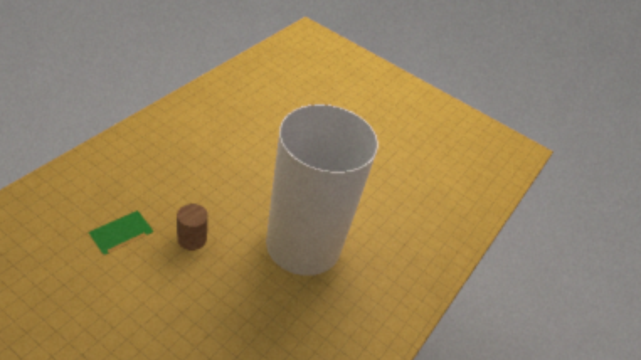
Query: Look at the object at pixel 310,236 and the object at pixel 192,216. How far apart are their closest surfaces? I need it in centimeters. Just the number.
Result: 9.5
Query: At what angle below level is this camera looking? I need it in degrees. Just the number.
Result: 45
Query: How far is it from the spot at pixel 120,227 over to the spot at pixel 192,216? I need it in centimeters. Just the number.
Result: 13.1
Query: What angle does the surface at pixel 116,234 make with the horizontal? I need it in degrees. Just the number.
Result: 0
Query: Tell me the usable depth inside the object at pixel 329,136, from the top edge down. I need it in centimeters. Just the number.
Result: 24.0
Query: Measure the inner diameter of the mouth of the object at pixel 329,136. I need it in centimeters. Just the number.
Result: 13.5
